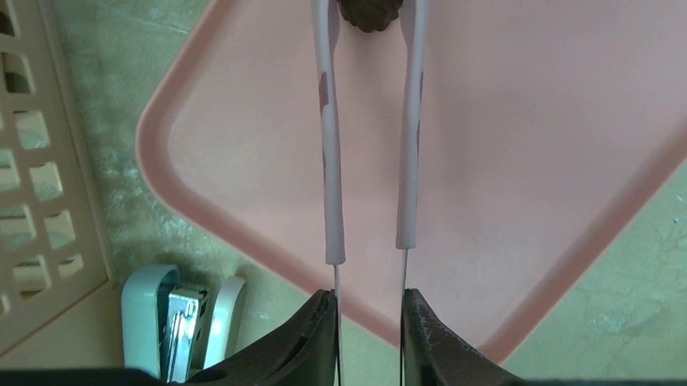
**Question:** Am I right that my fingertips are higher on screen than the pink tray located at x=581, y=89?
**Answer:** no

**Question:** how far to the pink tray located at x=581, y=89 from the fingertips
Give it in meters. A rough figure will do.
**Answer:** roughly 0.15 m

